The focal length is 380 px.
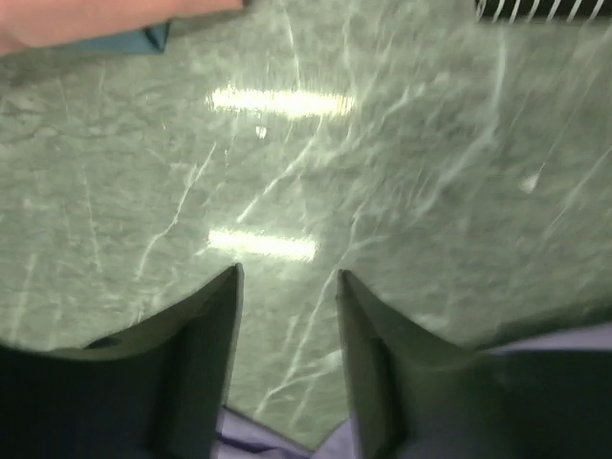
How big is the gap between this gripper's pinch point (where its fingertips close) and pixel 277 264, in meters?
0.130

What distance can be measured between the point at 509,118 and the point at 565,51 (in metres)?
0.044

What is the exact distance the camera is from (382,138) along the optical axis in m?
0.241

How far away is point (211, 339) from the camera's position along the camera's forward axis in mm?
106

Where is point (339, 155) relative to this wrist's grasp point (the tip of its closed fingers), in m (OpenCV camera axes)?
(0.029, -0.068, 0.099)

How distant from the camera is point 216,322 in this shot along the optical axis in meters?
0.110

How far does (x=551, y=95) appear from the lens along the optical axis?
0.219 meters

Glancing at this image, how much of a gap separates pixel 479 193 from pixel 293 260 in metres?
0.134

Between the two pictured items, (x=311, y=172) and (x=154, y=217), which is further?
(x=154, y=217)

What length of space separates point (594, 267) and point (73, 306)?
0.400 meters

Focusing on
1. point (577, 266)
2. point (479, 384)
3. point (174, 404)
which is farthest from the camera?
point (577, 266)

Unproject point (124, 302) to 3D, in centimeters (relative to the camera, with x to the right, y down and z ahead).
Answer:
(-15.0, 5.9, 31.1)

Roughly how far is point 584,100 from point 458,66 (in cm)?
7.5

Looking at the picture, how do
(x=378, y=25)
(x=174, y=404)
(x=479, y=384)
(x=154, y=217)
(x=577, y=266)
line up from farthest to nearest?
(x=154, y=217) > (x=577, y=266) > (x=378, y=25) > (x=174, y=404) > (x=479, y=384)

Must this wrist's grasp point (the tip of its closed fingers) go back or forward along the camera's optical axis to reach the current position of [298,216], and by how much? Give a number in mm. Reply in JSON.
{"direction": "forward", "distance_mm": 116}

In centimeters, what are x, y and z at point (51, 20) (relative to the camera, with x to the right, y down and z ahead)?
(-13.5, -11.3, 19.7)

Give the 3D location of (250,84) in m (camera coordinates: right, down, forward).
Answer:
(-0.036, -0.097, 0.245)

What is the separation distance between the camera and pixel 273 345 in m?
0.299

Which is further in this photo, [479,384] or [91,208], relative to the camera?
[91,208]

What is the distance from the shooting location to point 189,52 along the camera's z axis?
9.66 inches

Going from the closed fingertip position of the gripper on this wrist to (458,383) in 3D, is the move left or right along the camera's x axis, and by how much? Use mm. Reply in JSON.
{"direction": "right", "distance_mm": 24}

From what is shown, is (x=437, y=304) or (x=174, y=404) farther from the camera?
(x=437, y=304)

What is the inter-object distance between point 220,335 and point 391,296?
0.590ft

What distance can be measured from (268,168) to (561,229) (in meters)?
0.197

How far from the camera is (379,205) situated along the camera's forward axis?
0.253m

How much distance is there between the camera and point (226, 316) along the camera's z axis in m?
0.124

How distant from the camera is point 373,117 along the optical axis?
238 mm
